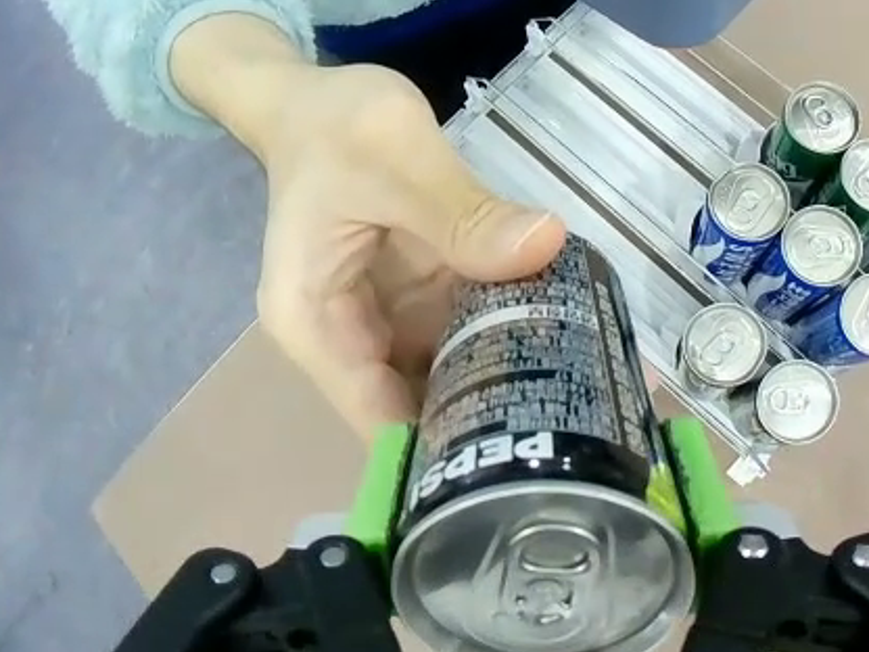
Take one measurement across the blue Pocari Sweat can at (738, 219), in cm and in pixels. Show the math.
Actual size ≈ 4.8 cm
Endpoints: (708, 195), (768, 243)
Apparent size = √((768 - 708)² + (243 - 195)²) = 77 px
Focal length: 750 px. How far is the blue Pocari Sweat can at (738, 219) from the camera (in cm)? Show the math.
Depth = focal length · actual size / apparent size = 750 · 4.8 / 77 = 46.8 cm
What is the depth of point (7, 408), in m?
1.52
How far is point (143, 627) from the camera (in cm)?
8.1
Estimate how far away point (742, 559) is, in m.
0.10
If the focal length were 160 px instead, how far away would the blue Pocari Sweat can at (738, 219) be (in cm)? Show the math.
Depth = focal length · actual size / apparent size = 160 · 4.8 / 77 = 10.0 cm
